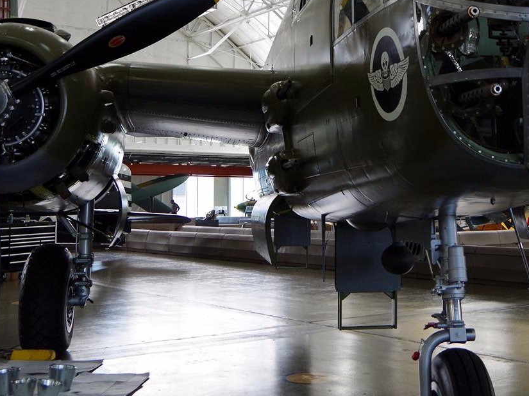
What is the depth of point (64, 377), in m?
5.699
